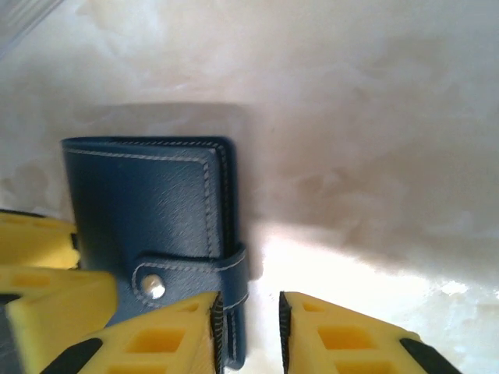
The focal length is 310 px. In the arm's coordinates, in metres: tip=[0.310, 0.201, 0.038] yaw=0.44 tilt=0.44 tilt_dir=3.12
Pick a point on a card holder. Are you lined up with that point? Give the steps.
Card holder: pixel (154, 199)
Going straight down, the gripper lands at: (280, 262)
Offset right in the picture ≈ -0.040 m
Offset up in the picture ≈ 0.028 m
Picture right, in the arm's axes = (cos(yaw), sin(yaw)) = (cos(0.44), sin(0.44)) = (0.905, 0.426)
Picture up, in the arm's axes = (-sin(yaw), cos(yaw)) = (-0.426, 0.905)
Move = offset right × picture right + offset up × picture up = -0.040 × (0.905, 0.426) + 0.028 × (-0.426, 0.905) = (-0.048, 0.008) m
Goal = tip + move = (0.310, 0.201) + (-0.048, 0.008) = (0.262, 0.209) m
Distance to move = √((-0.048)² + 0.008²) = 0.049 m
Lined up (within 0.02 m)? 0.049 ≥ 0.02, so no
